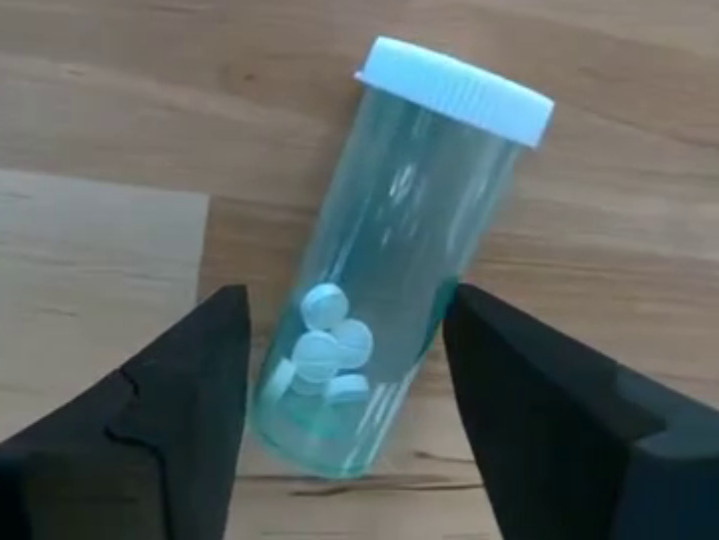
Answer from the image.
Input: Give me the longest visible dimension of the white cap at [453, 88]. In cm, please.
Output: It's 2.7 centimetres long.
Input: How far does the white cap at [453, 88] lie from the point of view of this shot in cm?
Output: 9.0 centimetres from the camera.
